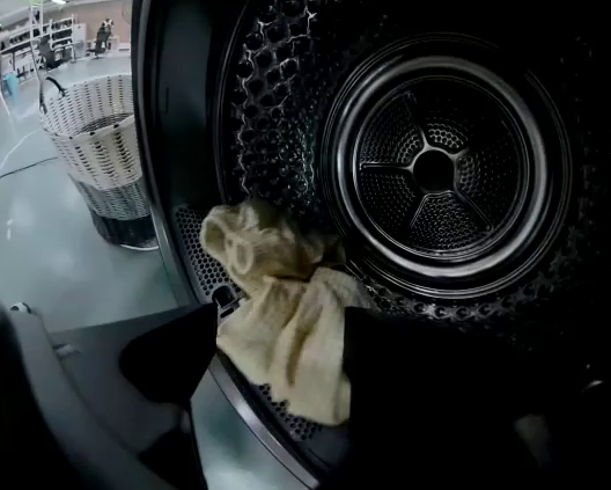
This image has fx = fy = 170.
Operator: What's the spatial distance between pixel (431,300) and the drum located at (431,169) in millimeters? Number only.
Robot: 298
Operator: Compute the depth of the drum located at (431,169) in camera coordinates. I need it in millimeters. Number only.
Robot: 327
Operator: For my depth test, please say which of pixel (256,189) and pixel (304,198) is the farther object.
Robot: pixel (304,198)
